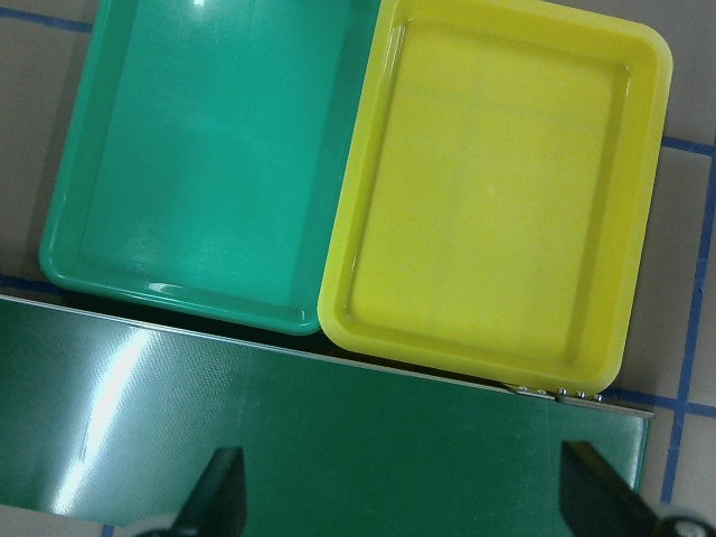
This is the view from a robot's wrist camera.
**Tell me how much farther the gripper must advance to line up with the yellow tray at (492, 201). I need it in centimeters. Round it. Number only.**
32

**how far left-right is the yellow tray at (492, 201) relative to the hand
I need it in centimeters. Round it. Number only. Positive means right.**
+11

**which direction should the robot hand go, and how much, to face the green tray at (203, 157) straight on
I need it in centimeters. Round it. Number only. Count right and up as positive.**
-15, +12

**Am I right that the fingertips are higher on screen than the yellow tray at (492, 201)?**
no

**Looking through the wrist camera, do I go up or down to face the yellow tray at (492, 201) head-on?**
up

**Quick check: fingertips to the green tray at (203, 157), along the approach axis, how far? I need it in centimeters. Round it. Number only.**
32

